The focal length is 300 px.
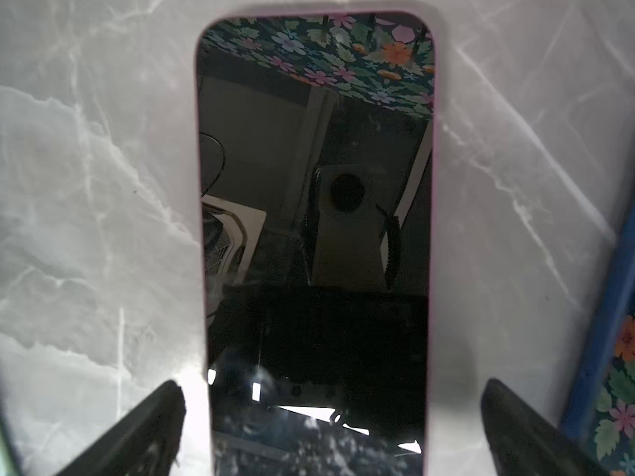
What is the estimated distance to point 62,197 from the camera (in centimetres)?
10.6

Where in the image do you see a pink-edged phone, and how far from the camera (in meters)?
(316, 243), 0.100 meters

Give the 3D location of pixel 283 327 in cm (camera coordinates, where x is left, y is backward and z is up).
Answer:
(1.1, -10.4, -2.8)

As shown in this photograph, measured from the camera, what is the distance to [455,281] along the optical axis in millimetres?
98

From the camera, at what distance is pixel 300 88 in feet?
0.311

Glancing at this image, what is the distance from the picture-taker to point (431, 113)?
93 mm

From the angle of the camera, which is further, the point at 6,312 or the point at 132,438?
the point at 6,312

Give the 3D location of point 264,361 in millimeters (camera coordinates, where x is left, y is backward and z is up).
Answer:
(18, -106, -40)

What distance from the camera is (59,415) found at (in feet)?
0.377

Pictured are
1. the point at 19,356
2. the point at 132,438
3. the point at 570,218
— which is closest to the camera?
the point at 132,438

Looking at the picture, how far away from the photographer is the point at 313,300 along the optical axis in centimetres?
10.2

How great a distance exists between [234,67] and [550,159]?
105 mm

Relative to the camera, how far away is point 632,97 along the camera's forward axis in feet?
0.289

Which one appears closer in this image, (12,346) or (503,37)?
(503,37)

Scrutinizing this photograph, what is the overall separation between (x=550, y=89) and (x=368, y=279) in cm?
8.0

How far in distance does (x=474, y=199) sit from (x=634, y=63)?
0.203 ft

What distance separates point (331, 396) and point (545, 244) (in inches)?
3.36

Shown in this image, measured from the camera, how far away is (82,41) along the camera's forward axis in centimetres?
9.9
